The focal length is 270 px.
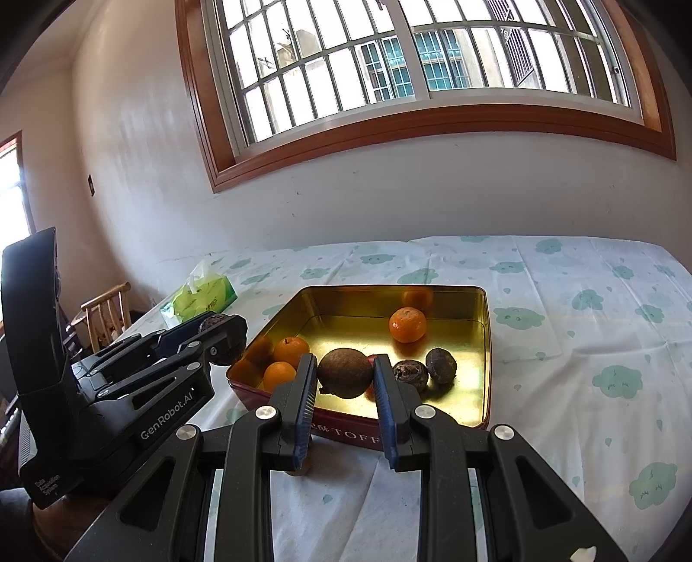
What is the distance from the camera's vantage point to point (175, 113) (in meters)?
0.73

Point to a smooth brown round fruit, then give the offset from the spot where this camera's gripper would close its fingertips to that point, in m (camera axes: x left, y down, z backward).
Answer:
(345, 372), offset (0.001, -0.002, 0.017)

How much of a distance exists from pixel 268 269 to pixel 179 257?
942 mm

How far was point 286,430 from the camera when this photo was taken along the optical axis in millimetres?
73

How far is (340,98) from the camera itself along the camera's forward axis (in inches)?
28.75

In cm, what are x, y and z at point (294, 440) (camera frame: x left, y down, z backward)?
(1.5, 4.4, -7.1)

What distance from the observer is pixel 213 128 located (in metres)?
0.75

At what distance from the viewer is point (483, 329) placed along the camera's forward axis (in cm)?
26.8

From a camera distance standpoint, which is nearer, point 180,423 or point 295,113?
point 180,423

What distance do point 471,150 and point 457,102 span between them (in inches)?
6.39

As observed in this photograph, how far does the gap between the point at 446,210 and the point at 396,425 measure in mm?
628

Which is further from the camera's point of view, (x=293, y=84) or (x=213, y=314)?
(x=293, y=84)

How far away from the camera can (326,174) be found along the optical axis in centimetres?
67.8

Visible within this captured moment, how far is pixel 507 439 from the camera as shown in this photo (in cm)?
6.0

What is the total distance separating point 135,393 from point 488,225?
69.3cm

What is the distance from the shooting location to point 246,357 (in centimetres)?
26.5

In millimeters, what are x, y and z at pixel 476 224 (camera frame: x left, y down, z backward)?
(-325, -173, -583)

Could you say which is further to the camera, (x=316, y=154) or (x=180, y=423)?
(x=316, y=154)
